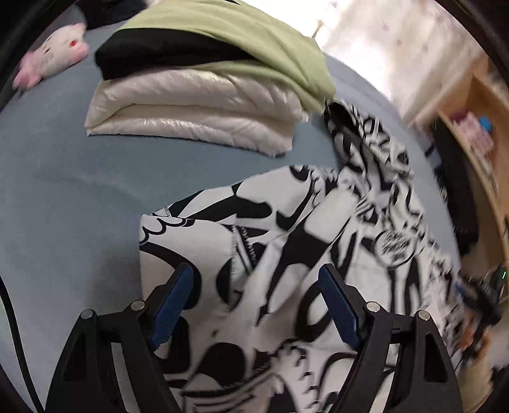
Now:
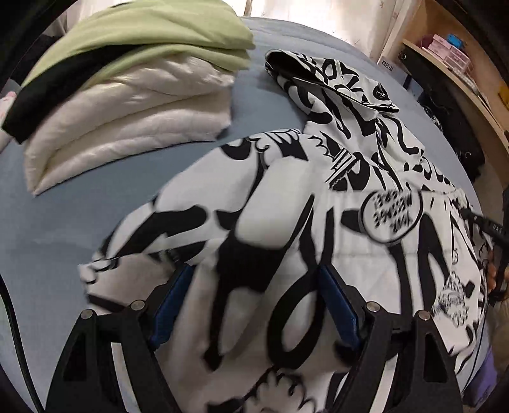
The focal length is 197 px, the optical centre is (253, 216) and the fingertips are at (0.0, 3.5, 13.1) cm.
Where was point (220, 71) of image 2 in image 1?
[302, 109]
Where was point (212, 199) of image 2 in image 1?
[276, 202]
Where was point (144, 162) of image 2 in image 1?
[216, 152]
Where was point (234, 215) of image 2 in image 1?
[288, 219]
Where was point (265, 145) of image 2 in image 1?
[317, 177]
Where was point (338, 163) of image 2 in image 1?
[359, 205]
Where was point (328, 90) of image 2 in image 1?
[365, 146]
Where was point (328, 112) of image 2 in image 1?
[362, 166]
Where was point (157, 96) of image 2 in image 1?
[250, 105]
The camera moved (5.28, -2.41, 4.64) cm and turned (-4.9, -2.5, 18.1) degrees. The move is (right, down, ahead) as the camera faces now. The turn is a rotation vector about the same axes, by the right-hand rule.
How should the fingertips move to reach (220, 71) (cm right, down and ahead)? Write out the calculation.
Same point in image 1: (302, 109)
Lens distortion: too large to triangulate
Depth: about 14.2 cm
Right of the camera: about -3.0 cm
Down from the camera: about -13.2 cm
From the fingertips = (right, down, depth) - fingertips = (-3.0, -13.2, 14.2) - (0.0, 3.5, 13.1) = (-3.0, -16.7, 1.1) cm
Between the fingers? no
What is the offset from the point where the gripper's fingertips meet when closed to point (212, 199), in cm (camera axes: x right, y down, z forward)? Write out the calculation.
Same point in image 1: (276, 202)
Lens distortion: small
Corrected for the turn = (276, 202) rotated by (4.9, 2.5, -18.1) degrees = (277, 177)
Shift in x = 277 - 212 = 65 px
Pixels from centre = 277 - 253 = 24 px
Depth = (focal length * move right - pixels from centre * move ahead) / shift = (197 * 5.28 - 24 * 4.64) / 65 = (1040.16 - 111.36) / 65 = 928.8 / 65 = 14.3 cm
Right of the camera = (x - centre x) * depth / focal length = (212 - 253) * 14.3 / 197 = -3.0 cm
Down from the camera = (y - centre y) * depth / focal length = (199 - 216) * 14.3 / 197 = -1.2 cm
From the fingertips = (right, down, depth) - fingertips = (-3.0, -1.2, 14.3) - (0.0, 3.5, 13.1) = (-3.0, -4.7, 1.2) cm
Between the fingers? no
